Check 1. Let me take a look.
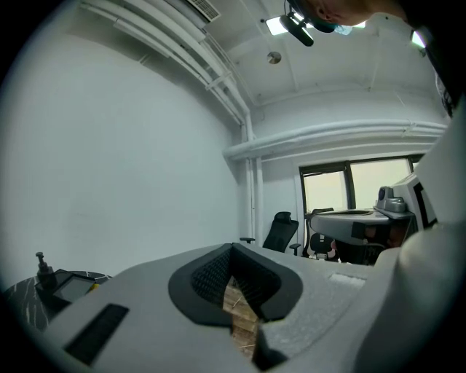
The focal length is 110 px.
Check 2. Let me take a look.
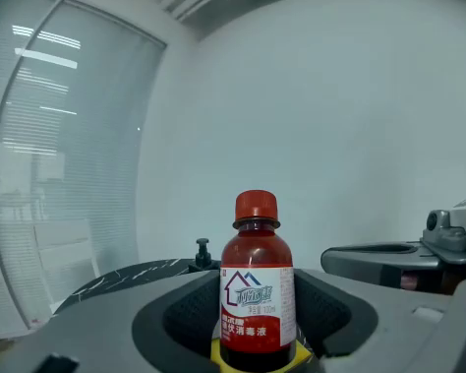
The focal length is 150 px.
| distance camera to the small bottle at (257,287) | 0.08 m |
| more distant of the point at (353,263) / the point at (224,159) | the point at (224,159) |
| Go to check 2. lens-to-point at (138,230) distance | 1.11 m |
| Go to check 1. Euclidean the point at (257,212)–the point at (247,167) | 0.73 m |
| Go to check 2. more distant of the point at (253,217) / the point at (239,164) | the point at (239,164) |
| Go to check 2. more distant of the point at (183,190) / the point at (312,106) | the point at (183,190) |
